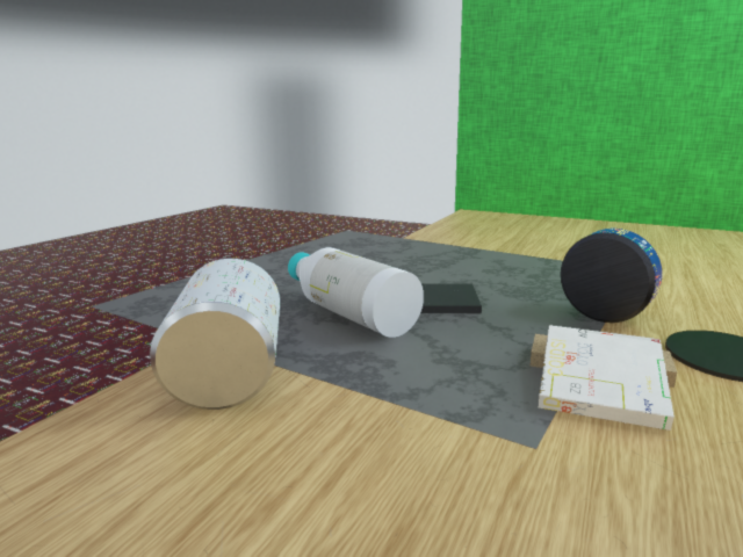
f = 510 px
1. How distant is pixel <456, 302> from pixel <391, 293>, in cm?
10 cm
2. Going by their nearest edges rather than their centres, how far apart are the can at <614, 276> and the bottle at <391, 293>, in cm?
14 cm
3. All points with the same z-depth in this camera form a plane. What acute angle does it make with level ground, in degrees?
72 degrees
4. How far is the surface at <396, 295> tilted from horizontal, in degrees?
90 degrees
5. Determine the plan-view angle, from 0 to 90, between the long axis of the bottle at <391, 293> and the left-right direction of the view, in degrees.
51 degrees
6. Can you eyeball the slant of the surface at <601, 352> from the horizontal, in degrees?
12 degrees
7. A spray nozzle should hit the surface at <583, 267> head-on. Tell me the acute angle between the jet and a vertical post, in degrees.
90 degrees
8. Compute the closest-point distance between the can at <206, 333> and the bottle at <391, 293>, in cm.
5 cm
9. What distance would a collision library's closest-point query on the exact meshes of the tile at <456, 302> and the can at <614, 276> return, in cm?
8 cm
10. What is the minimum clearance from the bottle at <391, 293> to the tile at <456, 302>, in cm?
2 cm
